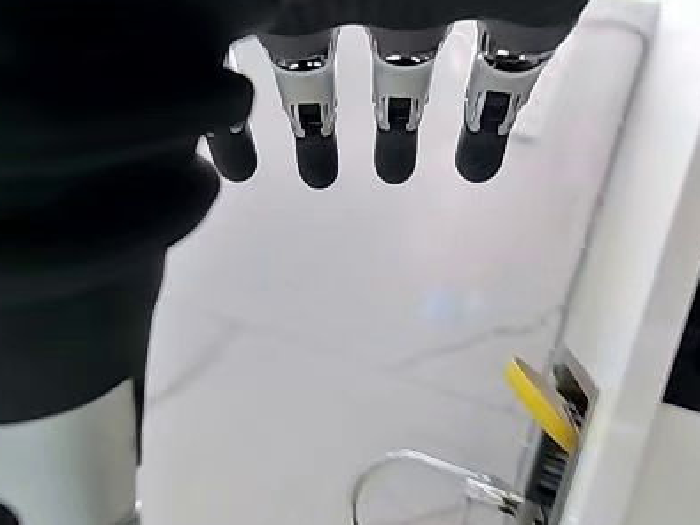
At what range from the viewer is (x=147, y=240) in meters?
0.062

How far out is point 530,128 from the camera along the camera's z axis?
1.072 metres

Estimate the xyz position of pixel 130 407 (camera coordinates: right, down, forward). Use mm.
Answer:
(-29, 19, 73)

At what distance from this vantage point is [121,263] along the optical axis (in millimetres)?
60

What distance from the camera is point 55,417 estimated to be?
6.4 cm

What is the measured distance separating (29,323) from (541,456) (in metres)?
0.993

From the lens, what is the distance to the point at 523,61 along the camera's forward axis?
0.144 meters

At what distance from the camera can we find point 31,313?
0.187 feet

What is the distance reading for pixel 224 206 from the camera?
1.275 meters

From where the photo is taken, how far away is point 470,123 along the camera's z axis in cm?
17.4

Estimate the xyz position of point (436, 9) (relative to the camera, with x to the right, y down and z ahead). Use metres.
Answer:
(0.015, -0.044, 0.096)

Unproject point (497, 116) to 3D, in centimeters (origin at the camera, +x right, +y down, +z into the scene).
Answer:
(4.4, -4.4, 16.7)

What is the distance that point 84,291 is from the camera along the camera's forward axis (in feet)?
0.194
